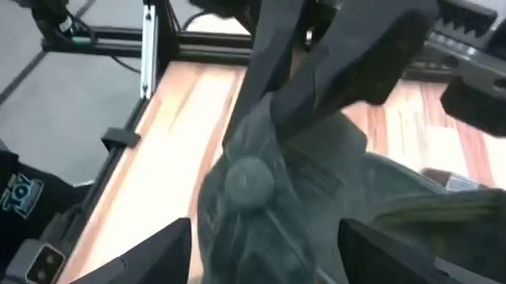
Input: So if I just push forward from here, do I pass within 2 inches of the crown fabric at [259, 149]? Return a boolean.
Output: True
Input: What is the depth gap between the gripper fingertips and the crown fabric at [259, 149], along the approach direction only? Tell me briefly.
Output: Close to 0.3 inches.
